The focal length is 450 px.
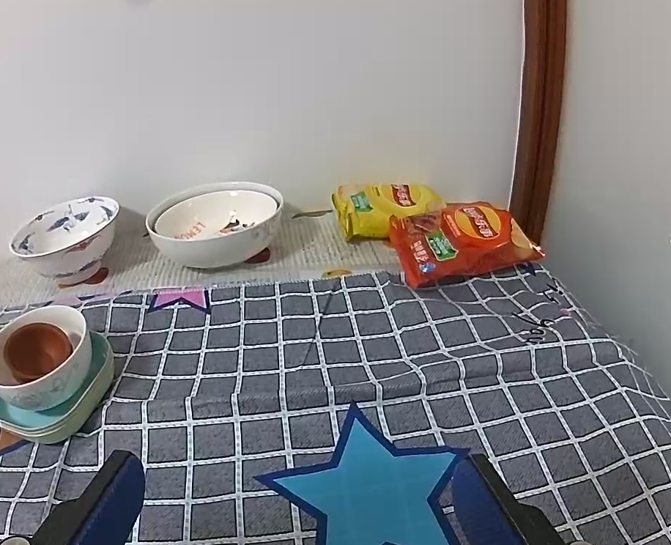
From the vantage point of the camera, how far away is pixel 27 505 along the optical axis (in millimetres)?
282

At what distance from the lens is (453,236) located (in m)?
0.56

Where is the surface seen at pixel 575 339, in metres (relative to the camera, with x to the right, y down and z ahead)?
(0.267, 0.065, 0.446)

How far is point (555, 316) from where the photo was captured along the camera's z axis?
19.10 inches

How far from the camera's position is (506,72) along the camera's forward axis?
68.8 cm

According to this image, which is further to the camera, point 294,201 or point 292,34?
point 294,201

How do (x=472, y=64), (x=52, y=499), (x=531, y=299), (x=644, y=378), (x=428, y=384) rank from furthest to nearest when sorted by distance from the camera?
(x=472, y=64), (x=531, y=299), (x=644, y=378), (x=428, y=384), (x=52, y=499)

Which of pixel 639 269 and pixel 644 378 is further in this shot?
pixel 639 269

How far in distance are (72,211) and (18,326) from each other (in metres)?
0.31

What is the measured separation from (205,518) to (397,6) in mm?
705

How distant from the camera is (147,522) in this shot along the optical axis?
290 millimetres

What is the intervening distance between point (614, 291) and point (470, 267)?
27.2 cm

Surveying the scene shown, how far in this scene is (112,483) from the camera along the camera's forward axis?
8.8 cm

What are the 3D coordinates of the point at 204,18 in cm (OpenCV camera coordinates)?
(-18.0, -38.0, 57.0)

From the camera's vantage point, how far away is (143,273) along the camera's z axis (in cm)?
60.1

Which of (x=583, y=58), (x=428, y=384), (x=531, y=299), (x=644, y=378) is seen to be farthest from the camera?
(x=583, y=58)

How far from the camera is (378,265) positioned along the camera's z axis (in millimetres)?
608

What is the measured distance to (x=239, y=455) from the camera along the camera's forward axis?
0.35 m

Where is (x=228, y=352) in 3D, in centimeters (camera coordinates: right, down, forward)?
(-11.3, 8.4, 46.3)

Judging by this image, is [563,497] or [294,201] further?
[294,201]

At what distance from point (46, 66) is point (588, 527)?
87.1 cm

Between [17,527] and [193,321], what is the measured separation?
0.30m

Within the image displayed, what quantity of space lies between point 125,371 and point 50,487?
0.15m
